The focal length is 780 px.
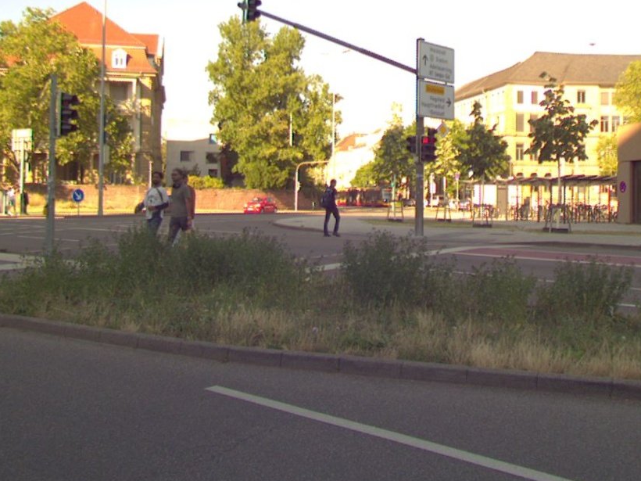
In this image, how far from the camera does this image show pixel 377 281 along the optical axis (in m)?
8.63

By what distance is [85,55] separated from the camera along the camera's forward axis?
76.0 m

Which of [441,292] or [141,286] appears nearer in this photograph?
[441,292]

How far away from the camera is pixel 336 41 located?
20.9 metres

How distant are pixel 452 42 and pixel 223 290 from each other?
58.5 ft

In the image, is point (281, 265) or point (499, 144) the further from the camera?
point (499, 144)

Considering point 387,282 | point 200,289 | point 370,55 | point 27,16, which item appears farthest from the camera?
point 27,16

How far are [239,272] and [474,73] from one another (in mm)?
16654

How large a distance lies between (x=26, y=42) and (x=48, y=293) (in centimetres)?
7106

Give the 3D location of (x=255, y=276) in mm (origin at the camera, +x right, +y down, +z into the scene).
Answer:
(-815, 427, 10055)

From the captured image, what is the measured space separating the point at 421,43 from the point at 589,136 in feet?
23.8

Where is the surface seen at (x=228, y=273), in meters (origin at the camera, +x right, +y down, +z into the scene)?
(-1.21, 0.41, 10.52)

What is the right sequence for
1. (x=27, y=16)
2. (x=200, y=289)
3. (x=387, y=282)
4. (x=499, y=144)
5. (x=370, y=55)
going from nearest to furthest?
(x=387, y=282)
(x=200, y=289)
(x=370, y=55)
(x=499, y=144)
(x=27, y=16)

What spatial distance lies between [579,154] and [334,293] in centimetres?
1989

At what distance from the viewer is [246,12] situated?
18134 millimetres

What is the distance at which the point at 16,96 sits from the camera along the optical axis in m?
68.8

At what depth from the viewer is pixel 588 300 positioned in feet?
27.7

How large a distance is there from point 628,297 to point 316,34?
44.7 ft

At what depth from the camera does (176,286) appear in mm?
10876

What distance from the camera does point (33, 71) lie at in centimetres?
7165

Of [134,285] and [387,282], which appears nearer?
[387,282]

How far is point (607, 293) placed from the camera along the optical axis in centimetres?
863

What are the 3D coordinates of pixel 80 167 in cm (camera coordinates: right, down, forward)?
(-2329, -699, 7675)
